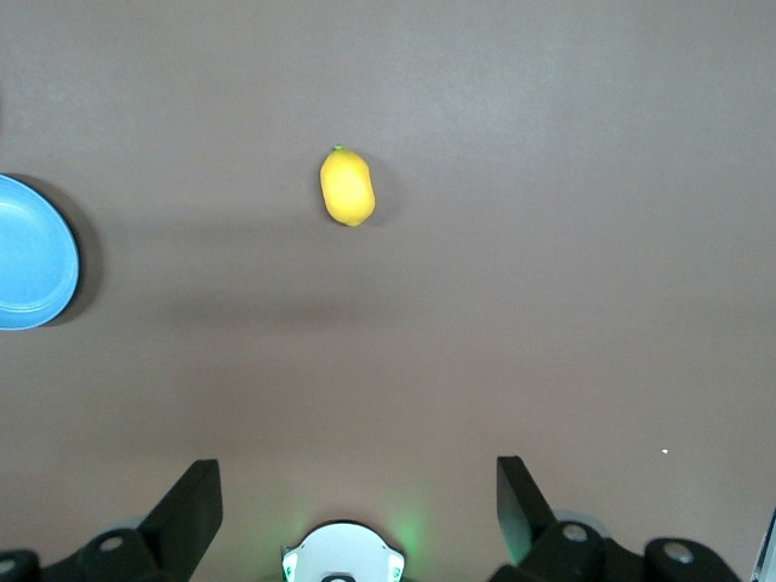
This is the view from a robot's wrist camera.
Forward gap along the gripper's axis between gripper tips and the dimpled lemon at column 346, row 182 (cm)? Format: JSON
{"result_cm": 38}
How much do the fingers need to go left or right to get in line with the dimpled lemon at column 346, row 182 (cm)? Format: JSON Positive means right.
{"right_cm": -4}
